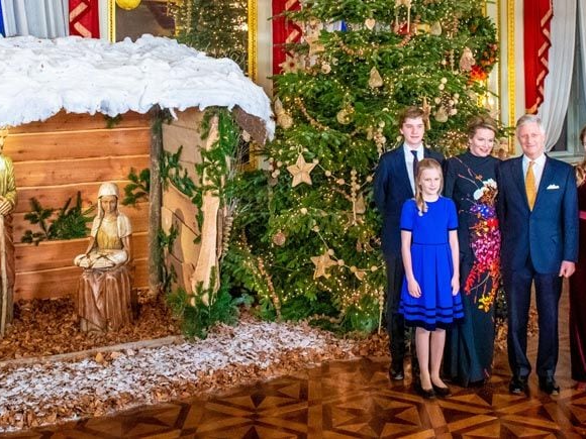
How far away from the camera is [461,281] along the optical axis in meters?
4.88

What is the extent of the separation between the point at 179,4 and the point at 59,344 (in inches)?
137

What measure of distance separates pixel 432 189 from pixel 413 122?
483mm

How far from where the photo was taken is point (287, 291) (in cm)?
646

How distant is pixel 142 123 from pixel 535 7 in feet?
17.8

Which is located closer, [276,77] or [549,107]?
[276,77]

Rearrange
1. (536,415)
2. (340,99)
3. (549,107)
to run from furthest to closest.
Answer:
(549,107)
(340,99)
(536,415)

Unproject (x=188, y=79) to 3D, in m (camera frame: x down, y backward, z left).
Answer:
(-0.88, -5.54, 0.65)

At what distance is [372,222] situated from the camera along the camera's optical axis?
570 centimetres

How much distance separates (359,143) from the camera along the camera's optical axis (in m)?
5.66

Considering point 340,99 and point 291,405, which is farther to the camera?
point 340,99

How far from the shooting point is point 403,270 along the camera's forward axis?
16.3 ft

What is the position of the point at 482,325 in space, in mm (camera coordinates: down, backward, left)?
(600, -4984, -1071)

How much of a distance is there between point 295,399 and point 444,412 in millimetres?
828

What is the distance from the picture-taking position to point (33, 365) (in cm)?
541

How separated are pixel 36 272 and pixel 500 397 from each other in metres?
3.64

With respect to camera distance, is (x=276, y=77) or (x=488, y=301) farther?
(x=276, y=77)

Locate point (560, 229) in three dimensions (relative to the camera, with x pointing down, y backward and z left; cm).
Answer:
(5, -468, -142)

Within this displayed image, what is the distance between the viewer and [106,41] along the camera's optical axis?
640 centimetres

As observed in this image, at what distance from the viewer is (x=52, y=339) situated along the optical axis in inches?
229

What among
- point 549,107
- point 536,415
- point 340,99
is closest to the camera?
point 536,415

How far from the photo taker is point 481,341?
5.01 meters

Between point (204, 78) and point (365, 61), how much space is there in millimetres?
1068
